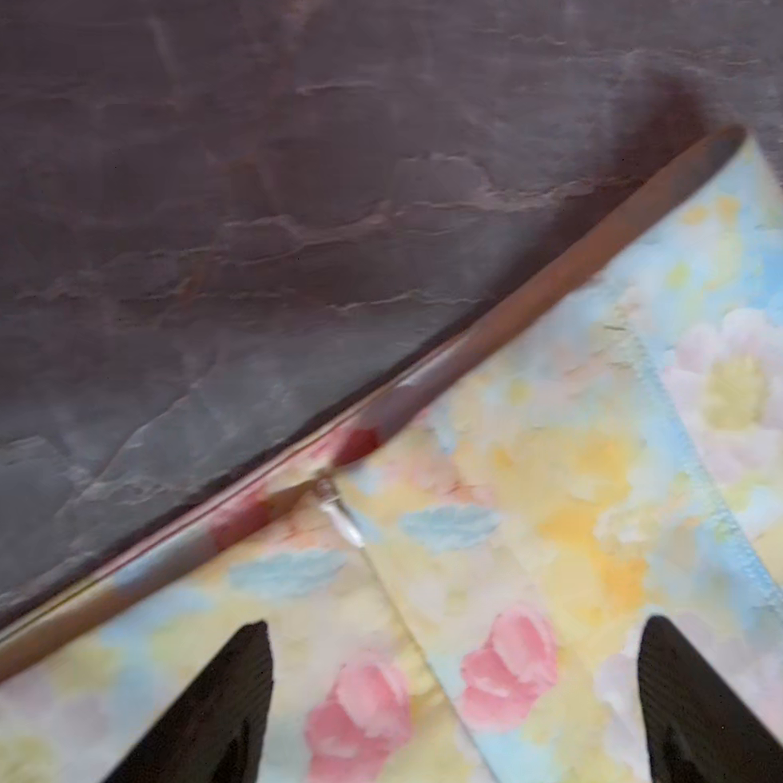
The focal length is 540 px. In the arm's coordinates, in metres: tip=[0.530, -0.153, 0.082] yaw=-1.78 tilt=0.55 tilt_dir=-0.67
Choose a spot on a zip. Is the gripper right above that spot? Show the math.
Zip: pixel (337, 507)
Spot straight below the gripper: (393, 540)
Gap right in the picture ≈ -0.015 m
Gap up in the picture ≈ 0.009 m
Picture right, in the arm's axes = (cos(yaw), sin(yaw)) = (cos(-1.78), sin(-1.78)) = (-0.208, -0.978)
Picture up, in the arm's axes = (-sin(yaw), cos(yaw)) = (0.978, -0.208)
Move = gap right × picture right + gap up × picture up = -0.015 × (-0.208, -0.978) + 0.009 × (0.978, -0.208) = (0.012, 0.013) m
Target = tip + move = (0.530, -0.153) + (0.012, 0.013) = (0.542, -0.140) m
Distance to move = √(0.012² + 0.013²) = 0.018 m
Lined up (within 0.02 m)? 0.018 < 0.02, so yes
